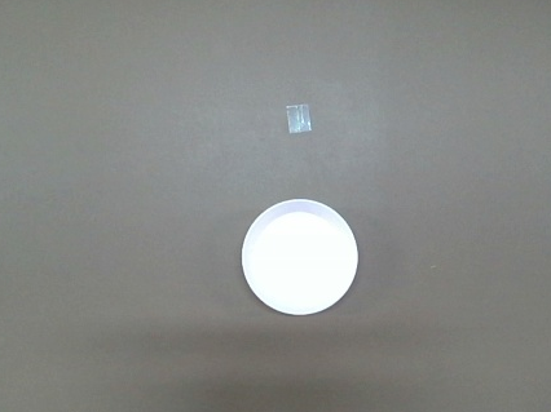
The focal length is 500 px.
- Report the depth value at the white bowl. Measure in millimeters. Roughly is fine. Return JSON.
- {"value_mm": 553}
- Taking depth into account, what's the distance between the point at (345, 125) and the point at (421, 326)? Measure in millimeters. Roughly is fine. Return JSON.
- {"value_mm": 240}
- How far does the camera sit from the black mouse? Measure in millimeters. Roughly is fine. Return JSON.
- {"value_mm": null}
